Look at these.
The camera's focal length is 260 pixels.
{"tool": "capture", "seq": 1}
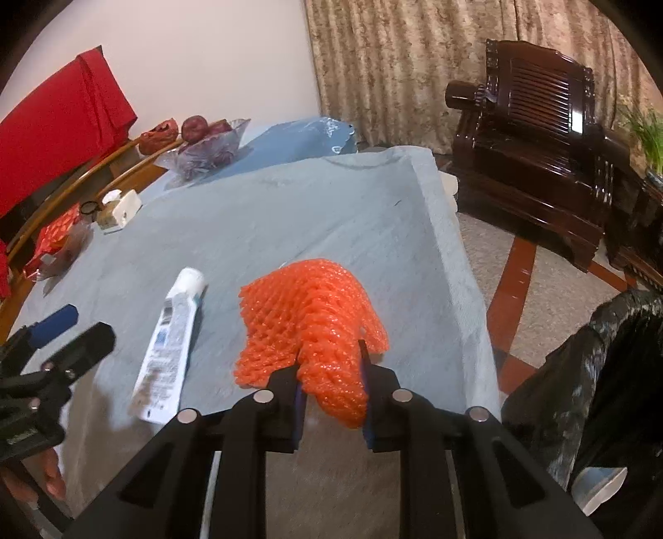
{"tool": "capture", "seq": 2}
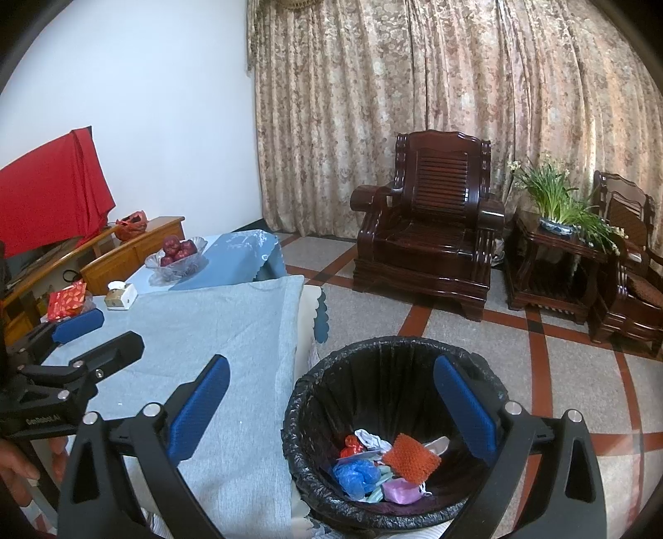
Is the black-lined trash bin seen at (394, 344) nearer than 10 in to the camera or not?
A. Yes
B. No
B
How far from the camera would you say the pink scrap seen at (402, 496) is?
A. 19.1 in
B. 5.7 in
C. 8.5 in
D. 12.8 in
D
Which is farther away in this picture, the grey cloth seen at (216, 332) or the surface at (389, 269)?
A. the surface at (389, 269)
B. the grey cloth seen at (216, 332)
A
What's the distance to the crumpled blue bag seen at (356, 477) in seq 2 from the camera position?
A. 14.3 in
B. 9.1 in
A
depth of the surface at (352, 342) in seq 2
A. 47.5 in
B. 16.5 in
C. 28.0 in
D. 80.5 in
A
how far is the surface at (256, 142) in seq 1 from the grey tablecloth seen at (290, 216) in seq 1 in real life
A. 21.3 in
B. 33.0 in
A
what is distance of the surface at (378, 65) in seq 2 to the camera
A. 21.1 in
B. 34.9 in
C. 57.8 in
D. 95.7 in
C
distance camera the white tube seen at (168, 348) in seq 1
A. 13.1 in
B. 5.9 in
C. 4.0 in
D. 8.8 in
B
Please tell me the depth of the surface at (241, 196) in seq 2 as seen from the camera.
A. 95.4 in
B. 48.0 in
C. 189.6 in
A
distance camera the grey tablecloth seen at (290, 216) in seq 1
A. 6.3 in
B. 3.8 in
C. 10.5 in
C
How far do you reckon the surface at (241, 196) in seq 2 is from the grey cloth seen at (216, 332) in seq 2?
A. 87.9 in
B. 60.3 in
A
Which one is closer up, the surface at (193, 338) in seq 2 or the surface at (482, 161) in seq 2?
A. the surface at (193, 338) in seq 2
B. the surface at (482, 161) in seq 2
A
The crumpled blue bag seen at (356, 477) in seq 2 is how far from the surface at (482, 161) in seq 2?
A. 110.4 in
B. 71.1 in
B
